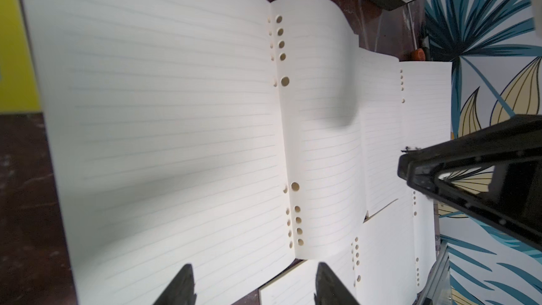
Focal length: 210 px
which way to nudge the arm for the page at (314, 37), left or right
right

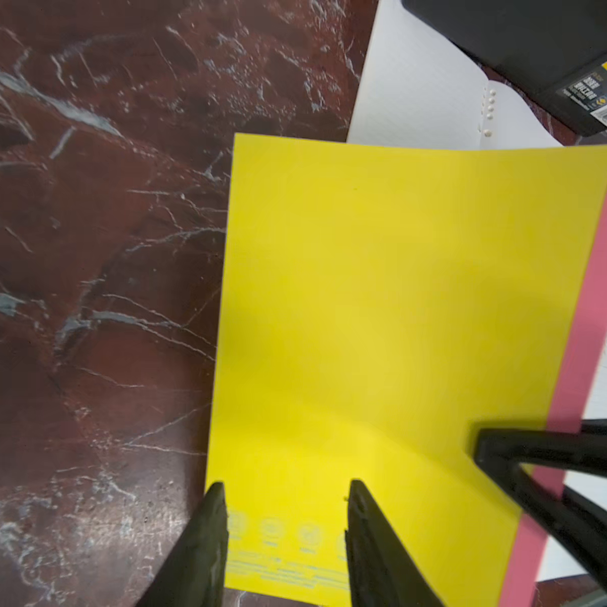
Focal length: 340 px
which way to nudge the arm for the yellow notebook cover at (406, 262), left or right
right

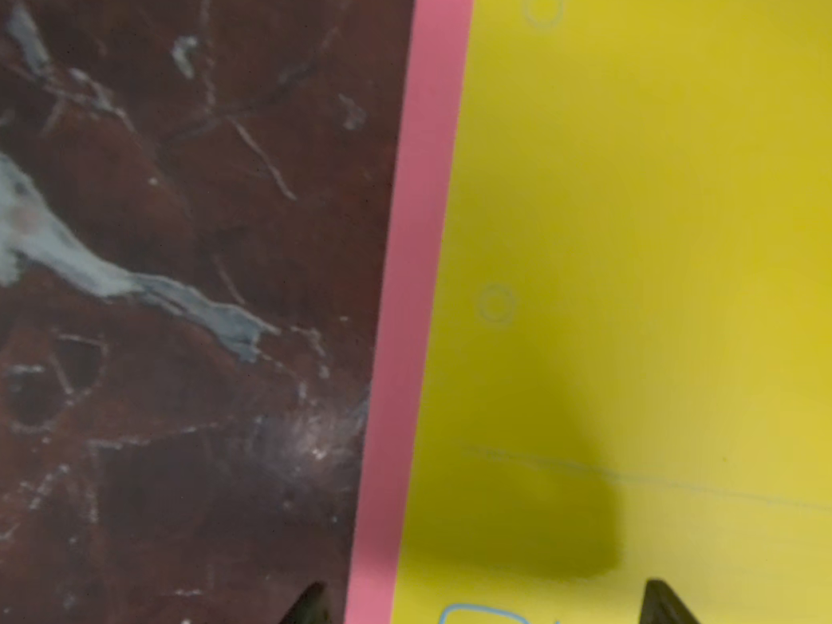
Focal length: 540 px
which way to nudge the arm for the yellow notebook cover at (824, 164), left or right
right

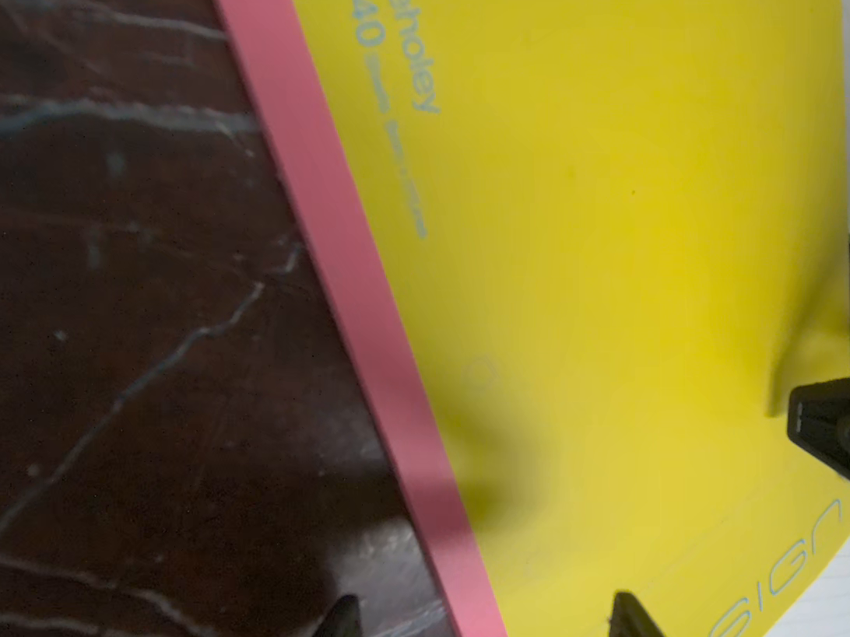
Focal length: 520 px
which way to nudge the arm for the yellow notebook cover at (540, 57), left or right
right

